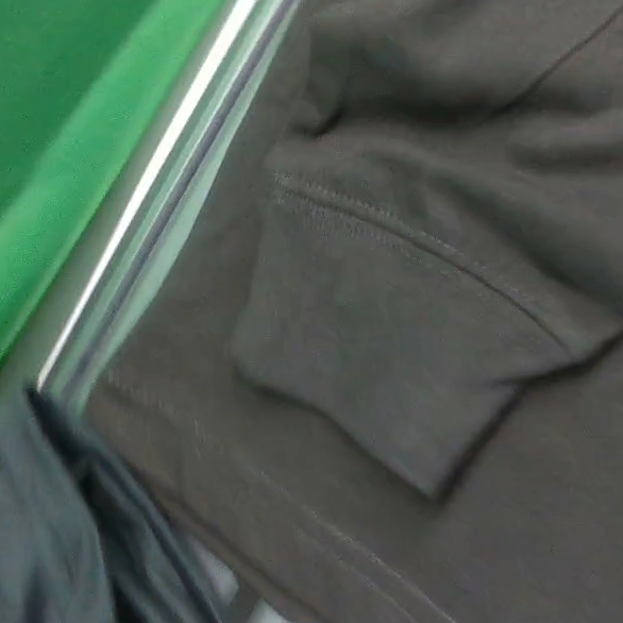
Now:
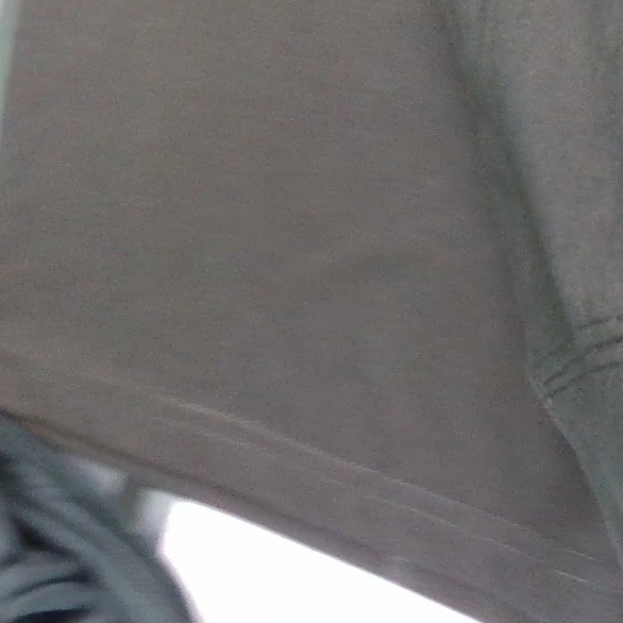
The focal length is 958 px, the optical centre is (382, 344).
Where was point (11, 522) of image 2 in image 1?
[113, 593]
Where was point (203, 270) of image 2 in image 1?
[397, 381]
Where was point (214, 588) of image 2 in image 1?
out of view
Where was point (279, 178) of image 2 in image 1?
[511, 307]
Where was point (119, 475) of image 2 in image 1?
[231, 578]
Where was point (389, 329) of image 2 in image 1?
[591, 507]
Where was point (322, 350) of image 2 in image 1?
[505, 507]
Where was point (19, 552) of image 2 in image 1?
out of view
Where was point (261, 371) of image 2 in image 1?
[428, 509]
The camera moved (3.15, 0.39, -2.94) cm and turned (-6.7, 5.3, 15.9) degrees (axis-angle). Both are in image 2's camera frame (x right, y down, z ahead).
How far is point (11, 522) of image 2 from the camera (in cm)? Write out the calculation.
Same point in image 1: (113, 593)
Lens distortion: small
With the camera's turn undone = (113, 593) rotated by (6.7, -5.3, -15.9) degrees = (89, 558)
Parallax in x = 89 - 11 = 78 px
Pixels from centre = 89 - 382 = -293 px
Depth = (focal length * move right - pixels from centre * move ahead) / parallax = (958 * 3.15 - (-293) * (-2.94)) / 78 = (3017.7 - 861.42) / 78 = 2156.28 / 78 = 27.6 cm
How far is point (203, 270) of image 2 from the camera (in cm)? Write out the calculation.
Same point in image 1: (397, 381)
Lens distortion: small
With the camera's turn undone = (397, 381) rotated by (6.7, -5.3, -15.9) degrees = (303, 277)
Parallax in x = 303 - 203 = 100 px
Pixels from centre = 303 - 382 = -79 px
Depth = (focal length * move right - pixels from centre * move ahead) / parallax = (958 * 3.15 - (-79) * (-2.94)) / 100 = (3017.7 - 232.26) / 100 = 2785.44 / 100 = 27.9 cm
